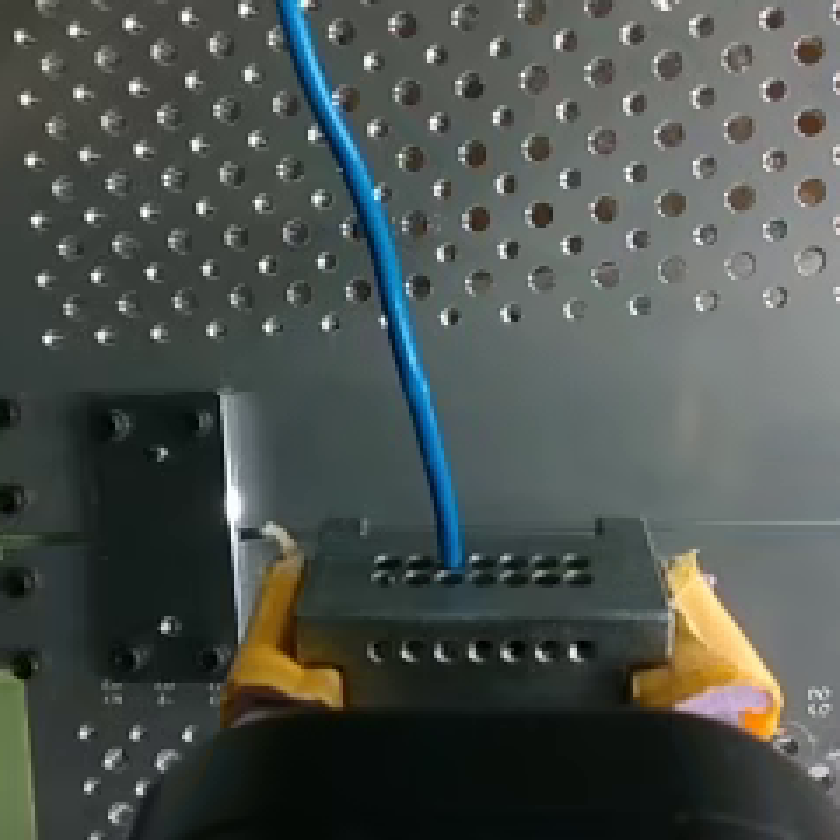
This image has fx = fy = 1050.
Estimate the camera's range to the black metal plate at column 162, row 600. 36.3 cm.
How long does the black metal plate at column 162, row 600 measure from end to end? 9.5 cm.
